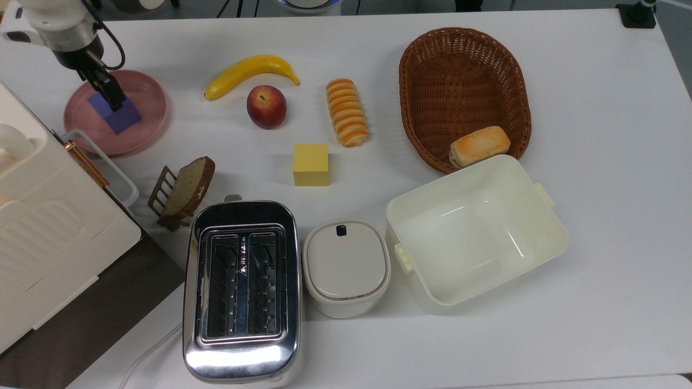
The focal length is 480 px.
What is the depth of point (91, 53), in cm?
77.2
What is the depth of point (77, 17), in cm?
70.0
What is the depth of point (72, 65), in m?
0.774
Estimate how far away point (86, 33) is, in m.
0.731
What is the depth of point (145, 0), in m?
0.675
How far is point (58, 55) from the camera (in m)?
0.758
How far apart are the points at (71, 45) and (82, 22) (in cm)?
4.0
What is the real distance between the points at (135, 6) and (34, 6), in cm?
12.7
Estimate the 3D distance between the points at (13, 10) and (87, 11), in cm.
11.0
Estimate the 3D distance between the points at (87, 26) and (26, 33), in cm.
8.4
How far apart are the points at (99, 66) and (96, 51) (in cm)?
3.0
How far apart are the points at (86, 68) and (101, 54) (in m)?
0.034
